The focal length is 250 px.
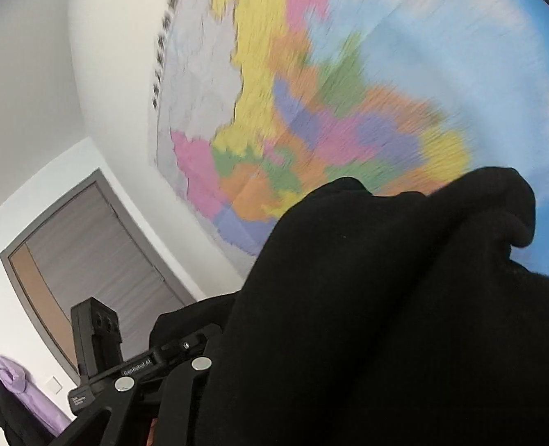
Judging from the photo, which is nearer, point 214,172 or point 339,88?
point 339,88

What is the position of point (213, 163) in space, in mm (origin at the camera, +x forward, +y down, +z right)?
(515, -128, -127)

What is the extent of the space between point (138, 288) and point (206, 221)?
84.8 cm

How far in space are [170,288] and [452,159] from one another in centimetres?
141.1

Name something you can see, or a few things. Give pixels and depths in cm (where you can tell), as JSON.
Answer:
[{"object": "grey door", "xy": [99, 249], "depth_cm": 119.9}, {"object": "black garment", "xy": [386, 339]}]

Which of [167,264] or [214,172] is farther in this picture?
[167,264]

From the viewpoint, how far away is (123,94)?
63.6 centimetres

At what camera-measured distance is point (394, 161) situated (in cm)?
25.6

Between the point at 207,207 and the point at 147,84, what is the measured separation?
14.74 inches

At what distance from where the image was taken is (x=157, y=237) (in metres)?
1.310

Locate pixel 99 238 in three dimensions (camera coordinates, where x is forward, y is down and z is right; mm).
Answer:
(1217, 63, -1023)

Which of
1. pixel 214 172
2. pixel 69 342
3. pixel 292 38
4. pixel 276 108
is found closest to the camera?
pixel 292 38

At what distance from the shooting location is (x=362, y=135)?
26.8cm

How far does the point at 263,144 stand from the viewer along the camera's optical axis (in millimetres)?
389

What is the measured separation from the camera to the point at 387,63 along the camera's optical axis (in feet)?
0.657

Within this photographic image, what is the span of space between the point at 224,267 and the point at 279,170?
1.698 feet

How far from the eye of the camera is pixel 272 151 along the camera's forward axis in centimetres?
38.5

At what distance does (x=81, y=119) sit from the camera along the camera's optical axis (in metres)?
1.166
